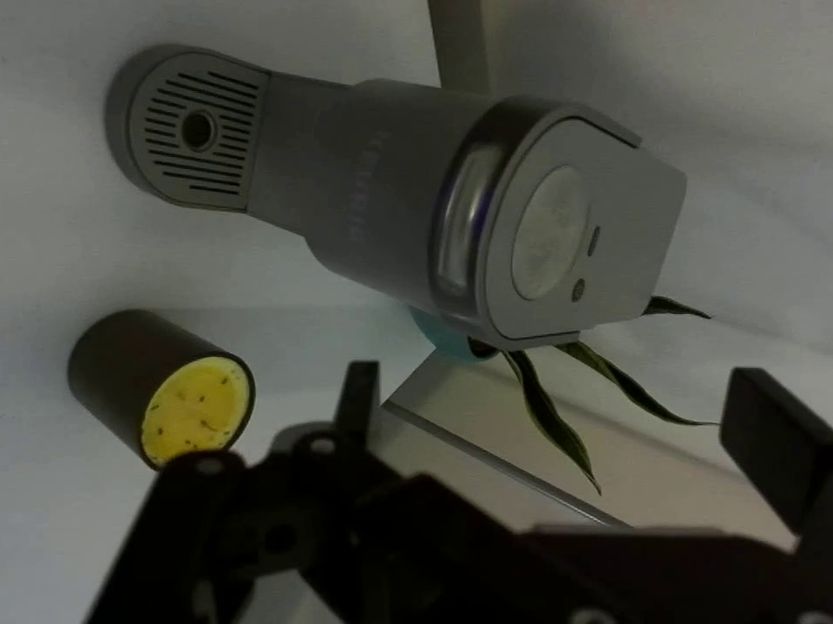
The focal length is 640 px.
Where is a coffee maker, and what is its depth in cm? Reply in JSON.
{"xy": [396, 182], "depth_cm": 31.1}
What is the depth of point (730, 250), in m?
0.839
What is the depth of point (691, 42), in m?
0.702
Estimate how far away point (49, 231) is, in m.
0.411
